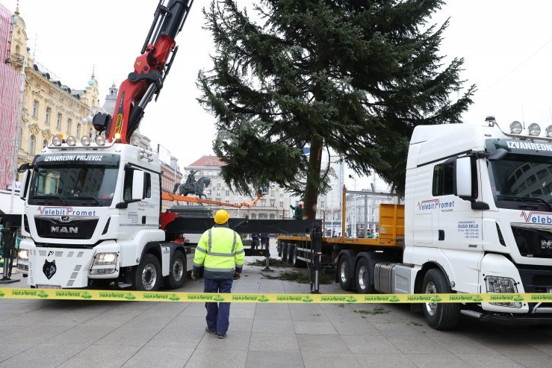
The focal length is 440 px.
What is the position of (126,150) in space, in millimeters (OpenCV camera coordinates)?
(-2985, -671, 8794)

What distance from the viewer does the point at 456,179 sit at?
6.29 meters

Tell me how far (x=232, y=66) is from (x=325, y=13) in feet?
10.8

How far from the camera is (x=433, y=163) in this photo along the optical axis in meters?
7.50

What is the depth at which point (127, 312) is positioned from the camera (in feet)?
26.0

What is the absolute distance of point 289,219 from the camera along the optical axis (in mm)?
10795

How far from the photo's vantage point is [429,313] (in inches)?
281

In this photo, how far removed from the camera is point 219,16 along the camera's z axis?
1328 cm

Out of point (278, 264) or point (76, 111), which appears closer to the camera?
point (278, 264)

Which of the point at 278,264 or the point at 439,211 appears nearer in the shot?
the point at 439,211

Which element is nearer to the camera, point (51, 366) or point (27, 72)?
point (51, 366)

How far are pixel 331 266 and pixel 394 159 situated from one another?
3721mm

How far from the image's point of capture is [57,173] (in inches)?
334

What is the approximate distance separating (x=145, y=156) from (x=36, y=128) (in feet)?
128

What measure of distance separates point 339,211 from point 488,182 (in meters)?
6.30

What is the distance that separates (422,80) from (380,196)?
518 centimetres

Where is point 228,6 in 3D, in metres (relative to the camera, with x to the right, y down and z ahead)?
(-1.46, -5.51, 13.68)

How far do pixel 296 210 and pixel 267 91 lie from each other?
17.7ft

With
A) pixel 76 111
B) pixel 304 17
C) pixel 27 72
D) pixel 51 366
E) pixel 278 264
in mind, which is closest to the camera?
pixel 51 366

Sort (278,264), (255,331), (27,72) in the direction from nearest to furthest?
(255,331), (278,264), (27,72)

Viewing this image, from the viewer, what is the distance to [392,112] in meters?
14.3

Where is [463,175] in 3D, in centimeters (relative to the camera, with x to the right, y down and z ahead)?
(263, -11, 615)

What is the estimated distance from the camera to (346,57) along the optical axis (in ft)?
42.0
